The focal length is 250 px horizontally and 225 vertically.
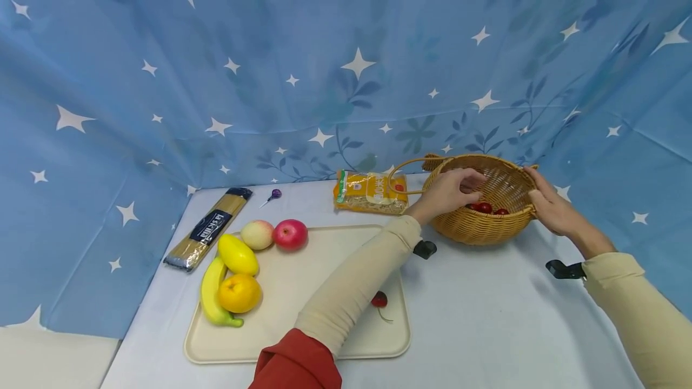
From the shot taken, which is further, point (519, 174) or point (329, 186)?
point (329, 186)

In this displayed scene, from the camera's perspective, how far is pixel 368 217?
2.156 feet

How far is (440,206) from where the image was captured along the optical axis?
43.3cm

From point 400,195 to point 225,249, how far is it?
440 millimetres

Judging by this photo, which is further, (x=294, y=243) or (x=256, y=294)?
(x=294, y=243)

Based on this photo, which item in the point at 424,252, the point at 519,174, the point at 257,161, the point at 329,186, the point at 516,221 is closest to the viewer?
the point at 424,252

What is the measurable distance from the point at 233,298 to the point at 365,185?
42.0 centimetres

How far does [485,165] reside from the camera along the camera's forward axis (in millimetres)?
631

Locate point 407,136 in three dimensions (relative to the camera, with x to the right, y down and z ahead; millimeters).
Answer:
(163, -159, 628)

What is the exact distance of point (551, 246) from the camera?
22.49 inches

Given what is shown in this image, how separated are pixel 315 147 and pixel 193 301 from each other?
48.0 centimetres

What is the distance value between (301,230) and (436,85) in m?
0.450

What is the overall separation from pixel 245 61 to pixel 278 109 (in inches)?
4.41

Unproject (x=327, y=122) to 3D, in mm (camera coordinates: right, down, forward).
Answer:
(-34, -185, 585)

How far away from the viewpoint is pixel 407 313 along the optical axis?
0.495m

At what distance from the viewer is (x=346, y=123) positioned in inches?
23.68

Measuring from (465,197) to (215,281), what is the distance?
0.527 metres

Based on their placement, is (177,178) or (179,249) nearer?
(179,249)

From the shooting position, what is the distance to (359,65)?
465 millimetres

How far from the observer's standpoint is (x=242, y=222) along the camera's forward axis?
66.7 cm

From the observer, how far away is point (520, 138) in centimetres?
64.4

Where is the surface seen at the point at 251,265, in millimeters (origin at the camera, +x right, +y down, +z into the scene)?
(-196, 171, 553)

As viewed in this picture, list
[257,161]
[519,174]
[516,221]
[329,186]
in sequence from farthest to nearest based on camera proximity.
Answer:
[329,186], [257,161], [519,174], [516,221]
